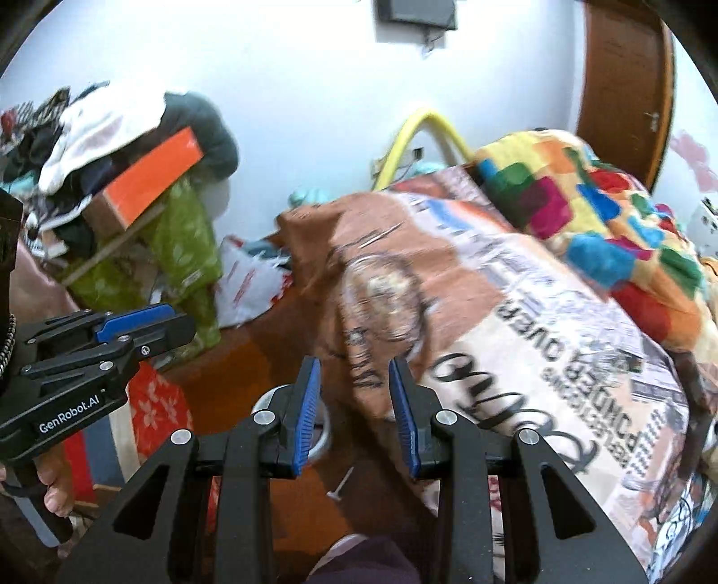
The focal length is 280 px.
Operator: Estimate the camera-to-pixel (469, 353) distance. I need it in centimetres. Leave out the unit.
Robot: 33.1
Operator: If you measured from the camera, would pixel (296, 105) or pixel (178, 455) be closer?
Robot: pixel (178, 455)
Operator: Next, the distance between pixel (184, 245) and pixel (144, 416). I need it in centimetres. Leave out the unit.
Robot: 43.0
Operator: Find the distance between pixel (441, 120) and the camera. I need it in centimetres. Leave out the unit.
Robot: 112.2
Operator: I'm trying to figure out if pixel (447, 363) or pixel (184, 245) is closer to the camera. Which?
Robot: pixel (447, 363)
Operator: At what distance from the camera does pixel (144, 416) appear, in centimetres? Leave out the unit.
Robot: 48.3
